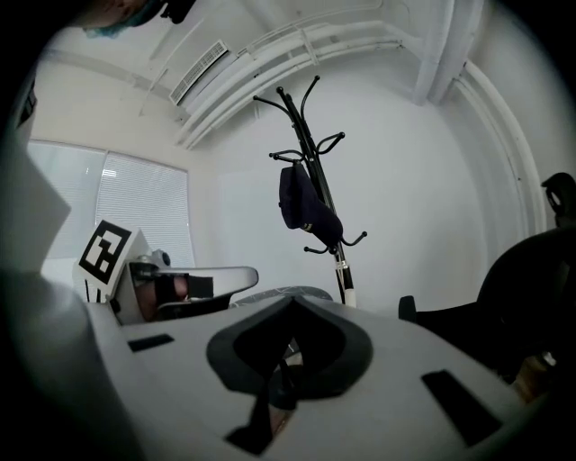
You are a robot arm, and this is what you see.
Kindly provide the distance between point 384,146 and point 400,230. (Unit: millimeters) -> About 639 mm
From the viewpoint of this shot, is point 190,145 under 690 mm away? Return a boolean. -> False
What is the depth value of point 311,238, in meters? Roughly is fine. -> About 1.07 m
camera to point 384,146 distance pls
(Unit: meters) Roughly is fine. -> About 0.82 m
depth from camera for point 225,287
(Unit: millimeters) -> About 116 mm
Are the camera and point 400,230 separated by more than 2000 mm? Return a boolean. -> False
